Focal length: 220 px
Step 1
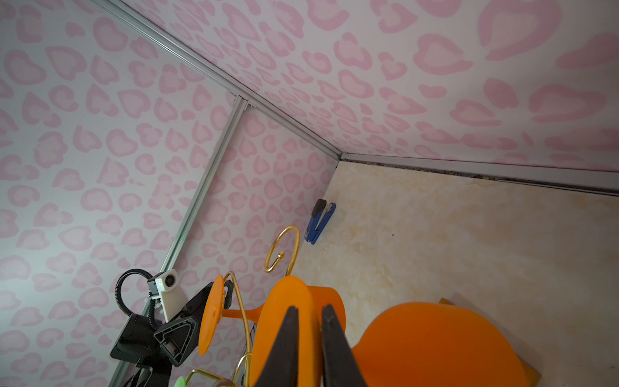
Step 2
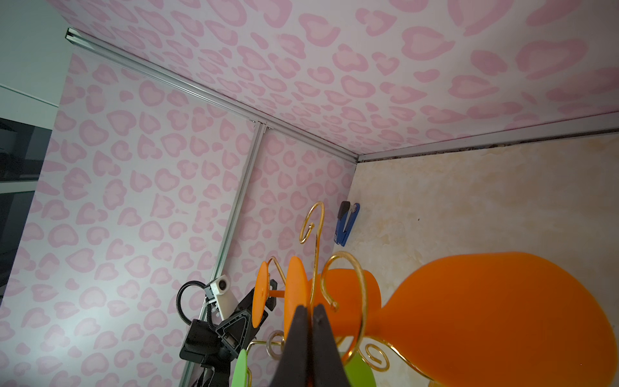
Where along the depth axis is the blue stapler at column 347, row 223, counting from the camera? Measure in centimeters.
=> 75.8
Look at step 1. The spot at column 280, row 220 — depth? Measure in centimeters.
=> 85.3
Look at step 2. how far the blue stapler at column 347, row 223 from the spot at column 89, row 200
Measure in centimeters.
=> 82.0
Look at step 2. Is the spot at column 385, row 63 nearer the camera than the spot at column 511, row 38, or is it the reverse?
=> spot at column 511, row 38
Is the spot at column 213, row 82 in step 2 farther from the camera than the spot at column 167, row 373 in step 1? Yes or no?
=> Yes
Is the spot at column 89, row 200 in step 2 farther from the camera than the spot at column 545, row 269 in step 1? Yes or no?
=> Yes
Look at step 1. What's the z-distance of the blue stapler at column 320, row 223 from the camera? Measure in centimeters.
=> 72.8
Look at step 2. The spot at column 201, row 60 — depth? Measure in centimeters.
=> 55.5
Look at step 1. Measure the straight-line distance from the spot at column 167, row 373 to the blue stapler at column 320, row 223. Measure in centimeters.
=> 50.3
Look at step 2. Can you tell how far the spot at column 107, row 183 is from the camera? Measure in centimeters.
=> 67.7
